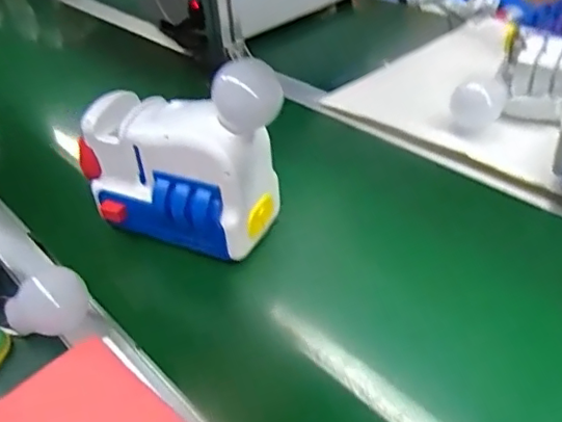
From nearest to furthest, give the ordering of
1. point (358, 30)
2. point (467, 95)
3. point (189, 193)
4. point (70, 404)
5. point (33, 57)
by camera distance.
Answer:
point (70, 404), point (189, 193), point (467, 95), point (358, 30), point (33, 57)

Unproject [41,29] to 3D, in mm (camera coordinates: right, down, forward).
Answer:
(-599, -453, 1482)

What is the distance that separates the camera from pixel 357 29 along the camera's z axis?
1.118 m

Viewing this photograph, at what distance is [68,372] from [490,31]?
0.797 meters

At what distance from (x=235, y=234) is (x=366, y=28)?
0.682 meters

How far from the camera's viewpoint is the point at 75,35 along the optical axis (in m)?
1.446

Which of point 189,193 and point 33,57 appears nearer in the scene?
point 189,193

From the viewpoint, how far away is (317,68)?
3.633 ft

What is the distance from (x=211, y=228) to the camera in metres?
0.575

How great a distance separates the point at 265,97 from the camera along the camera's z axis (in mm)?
514

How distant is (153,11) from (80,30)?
0.187 metres

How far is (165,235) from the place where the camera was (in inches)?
24.01

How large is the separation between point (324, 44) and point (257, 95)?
2.054 ft

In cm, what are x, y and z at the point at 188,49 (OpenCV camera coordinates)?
(-15.8, -27.6, 103.2)

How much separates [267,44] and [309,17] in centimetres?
9.9

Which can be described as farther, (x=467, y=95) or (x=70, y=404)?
(x=467, y=95)

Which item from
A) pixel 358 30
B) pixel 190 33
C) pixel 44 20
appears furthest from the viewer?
pixel 44 20

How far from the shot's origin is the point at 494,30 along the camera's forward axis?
3.147ft

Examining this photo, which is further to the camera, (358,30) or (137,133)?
(358,30)

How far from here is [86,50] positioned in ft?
4.932

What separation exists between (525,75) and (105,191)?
1.713ft

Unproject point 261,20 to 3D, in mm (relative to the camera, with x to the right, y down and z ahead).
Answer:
(-33, -314, 1004)

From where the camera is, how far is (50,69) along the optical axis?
161.4cm
